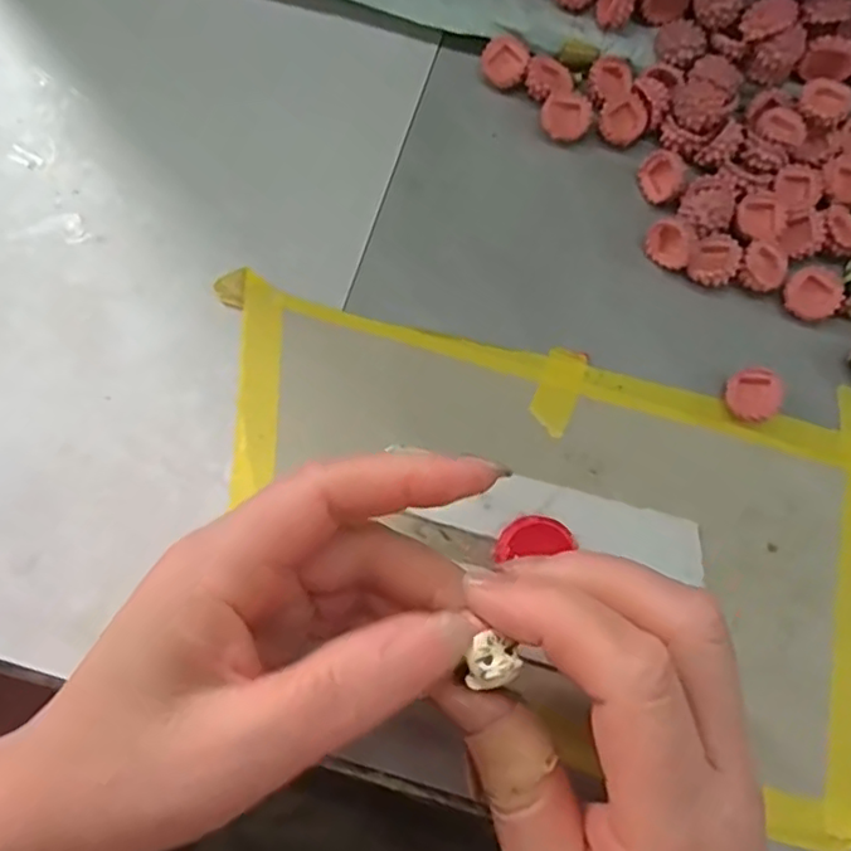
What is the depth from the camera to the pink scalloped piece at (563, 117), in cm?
29.1
